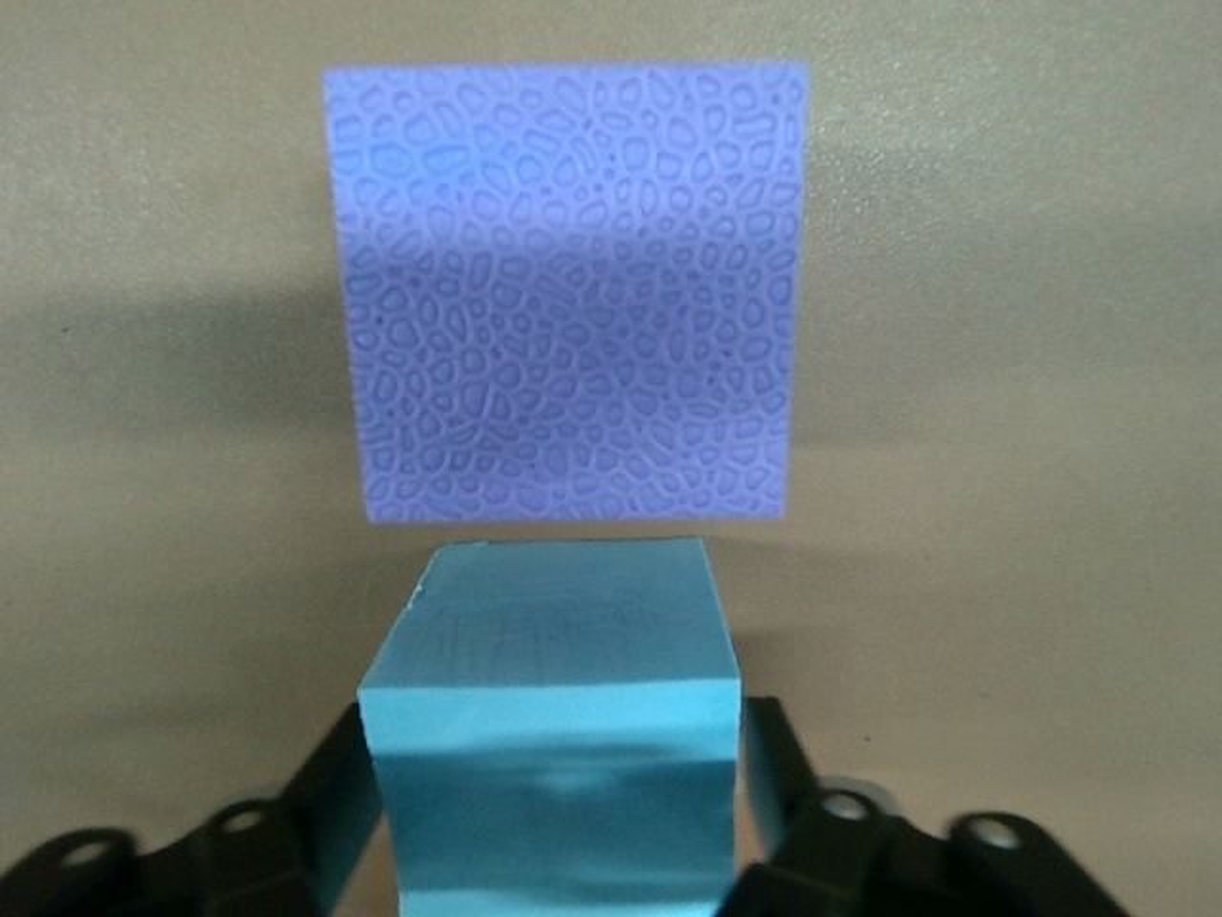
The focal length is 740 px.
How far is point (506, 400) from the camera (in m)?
0.10
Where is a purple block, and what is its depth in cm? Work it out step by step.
Position in the image: (569, 239)
Edge pixels: (565, 65), (570, 518)
Size in the image = √((570 - 565)² + (518 - 65)²) = 453 px
Actual size ≈ 5.8 cm
Depth = focal length · actual size / size in the image = 740 · 5.8 / 453 = 9.5 cm
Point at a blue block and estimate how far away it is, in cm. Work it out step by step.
Position in the image: (554, 688)
Edge pixels: (365, 727), (737, 727)
Size in the image = 737 - 365 = 372 px
Actual size ≈ 5.8 cm
Depth = focal length · actual size / size in the image = 740 · 5.8 / 372 = 11.5 cm
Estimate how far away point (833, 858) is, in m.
0.10
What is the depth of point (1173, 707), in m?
0.18
